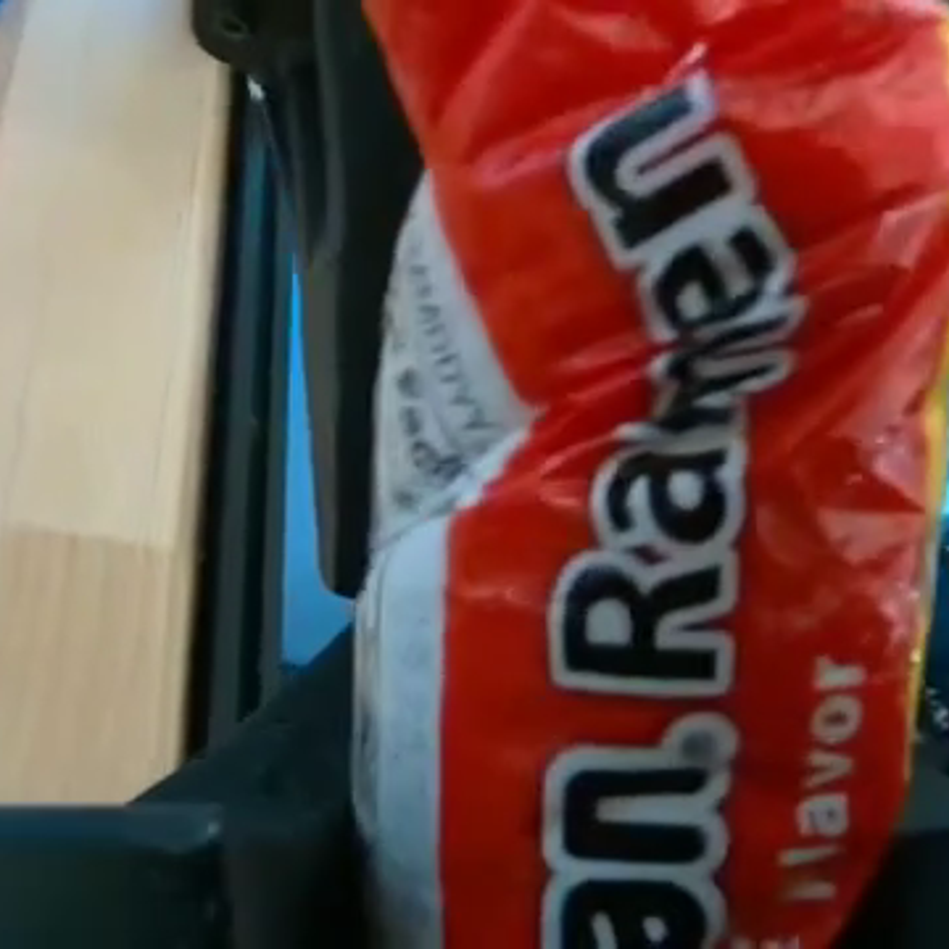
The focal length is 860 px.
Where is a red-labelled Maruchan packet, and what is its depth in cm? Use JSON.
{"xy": [678, 312], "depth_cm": 5.4}
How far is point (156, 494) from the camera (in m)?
0.24
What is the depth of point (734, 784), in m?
0.06
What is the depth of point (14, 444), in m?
0.23
